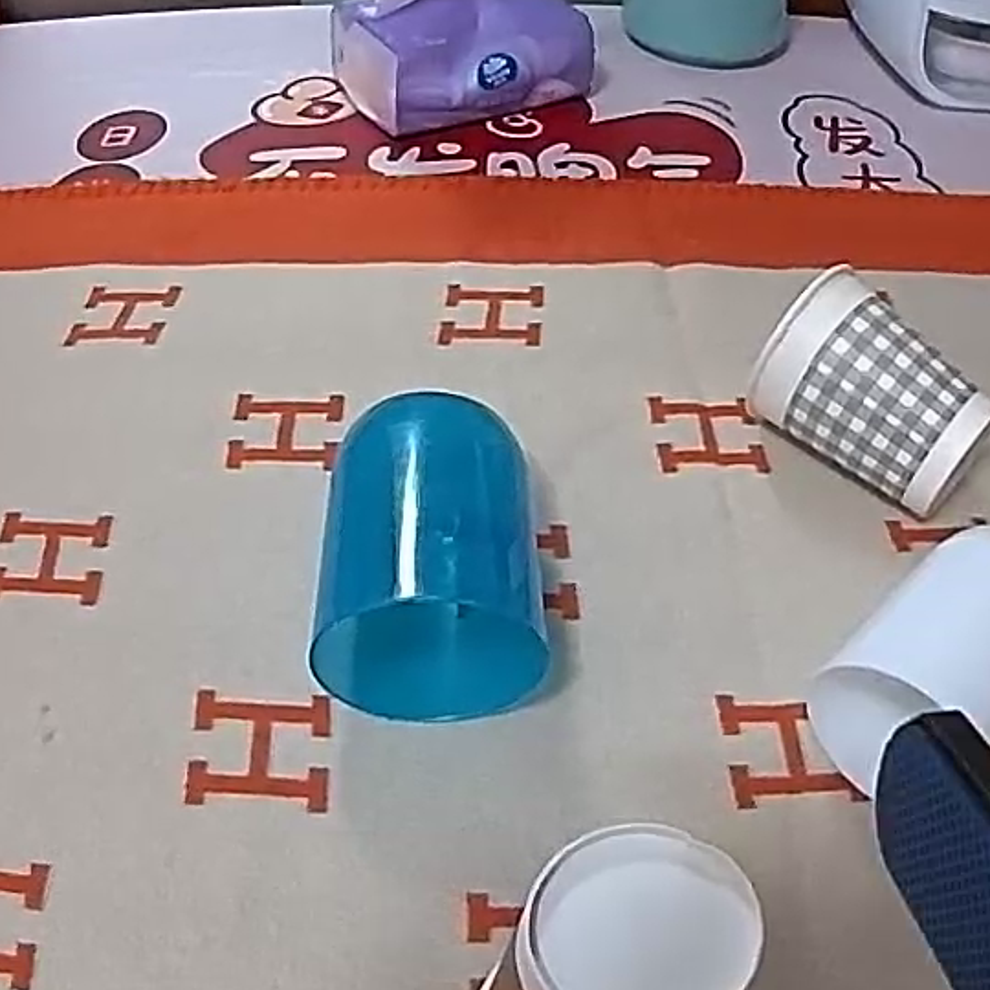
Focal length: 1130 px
If the image were displayed upside down on a monitor, which of the brown paper cup at [618, 983] or the grey checked cup at [871, 393] would a viewer see further up the screen?
A. the brown paper cup
B. the grey checked cup
A.
To put the grey checked cup at [871, 393] on the opposite side of the blue plastic cup at [429, 556] in the camera's view, should it be moved left or right?
A. left
B. right
A.
A speaker who always confuses left and right asks for 'the left one' of the grey checked cup at [871, 393] and the brown paper cup at [618, 983] in this picture. Which do they actually want, the grey checked cup at [871, 393] or the brown paper cup at [618, 983]?
A. the grey checked cup
B. the brown paper cup
A.
From the camera's view, can you rule out the blue plastic cup at [429, 556] being to the left of the white cup at [952, 655]?
A. yes
B. no
B.
A scanner reads this picture one horizontal line at a time, beginning with the bottom line. Which of the brown paper cup at [618, 983] or the grey checked cup at [871, 393] does it reach first?
A. the brown paper cup
B. the grey checked cup
A.
When painting this scene from back to front, would the brown paper cup at [618, 983] be painted before the blue plastic cup at [429, 556]?
A. yes
B. no
B.
